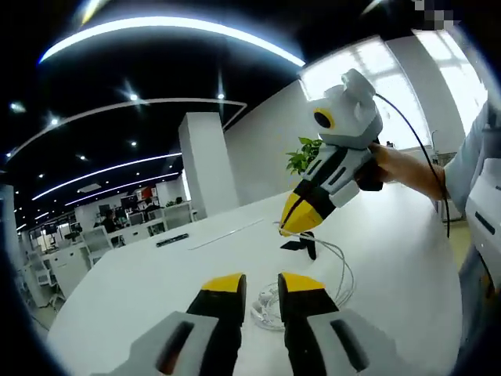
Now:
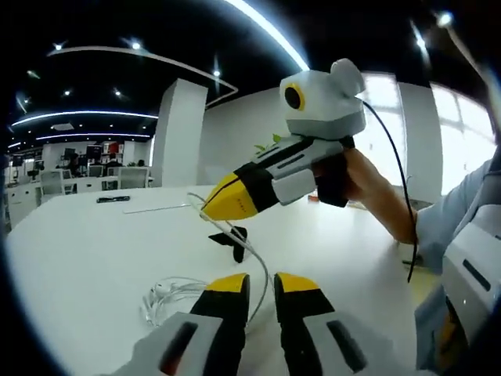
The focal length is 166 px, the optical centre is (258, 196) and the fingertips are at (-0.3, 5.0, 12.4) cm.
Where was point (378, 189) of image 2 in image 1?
[405, 168]
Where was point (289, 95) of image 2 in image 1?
[318, 118]
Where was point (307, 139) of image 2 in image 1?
[342, 149]
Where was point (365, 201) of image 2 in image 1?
[397, 179]
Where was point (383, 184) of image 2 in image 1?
[408, 163]
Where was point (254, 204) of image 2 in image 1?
[320, 216]
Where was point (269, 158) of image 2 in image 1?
[318, 174]
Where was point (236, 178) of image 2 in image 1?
[300, 198]
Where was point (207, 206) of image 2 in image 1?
[285, 225]
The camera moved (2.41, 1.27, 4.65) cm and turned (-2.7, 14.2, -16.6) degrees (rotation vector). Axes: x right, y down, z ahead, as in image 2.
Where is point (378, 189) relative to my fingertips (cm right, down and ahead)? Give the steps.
Same point in image 1: (405, 168)
Lens distortion: too large to triangulate
Depth ≈ 15.4 cm
Right of the camera ≈ 13.9 cm
Down from the camera ≈ -0.8 cm
From the fingertips = (right, down, depth) - fingertips = (13.9, -0.8, 15.4) - (-0.3, 5.0, 12.4) = (14.2, -5.8, 3.0) cm
Between the fingers? no
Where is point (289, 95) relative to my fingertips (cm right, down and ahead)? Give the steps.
Same point in image 1: (318, 118)
Lens distortion: too large to triangulate
Depth ≈ 13.5 cm
Right of the camera ≈ 3.0 cm
Down from the camera ≈ -9.7 cm
From the fingertips = (right, down, depth) - fingertips = (3.0, -9.7, 13.5) - (-0.3, 5.0, 12.4) = (3.3, -14.7, 1.1) cm
Between the fingers? no
